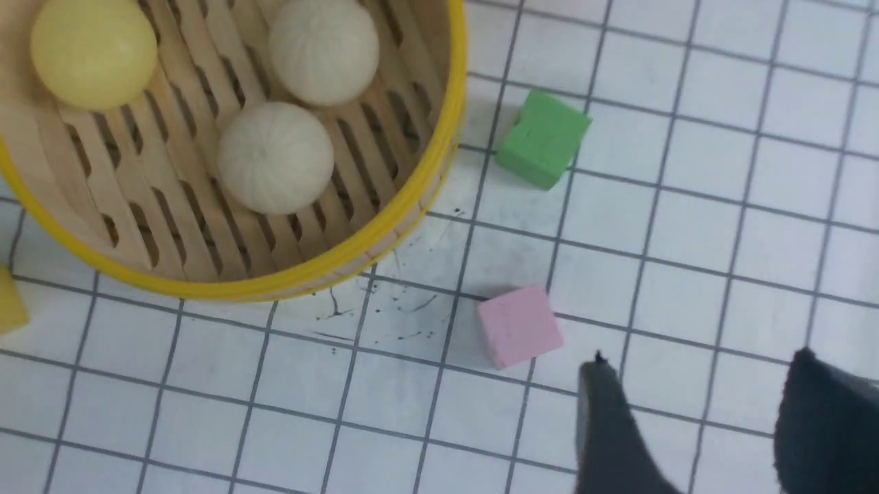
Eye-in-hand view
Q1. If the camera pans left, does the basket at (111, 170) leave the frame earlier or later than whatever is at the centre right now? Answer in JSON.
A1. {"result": "later"}

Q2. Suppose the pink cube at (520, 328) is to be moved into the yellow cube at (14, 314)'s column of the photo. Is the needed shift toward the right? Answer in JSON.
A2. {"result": "no"}

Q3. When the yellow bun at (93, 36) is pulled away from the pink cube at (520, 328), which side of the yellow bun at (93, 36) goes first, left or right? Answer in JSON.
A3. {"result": "left"}

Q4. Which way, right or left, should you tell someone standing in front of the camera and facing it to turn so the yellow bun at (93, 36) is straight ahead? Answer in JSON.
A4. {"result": "right"}

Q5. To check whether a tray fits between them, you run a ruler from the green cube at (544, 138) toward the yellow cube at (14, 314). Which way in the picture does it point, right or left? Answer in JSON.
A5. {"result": "left"}

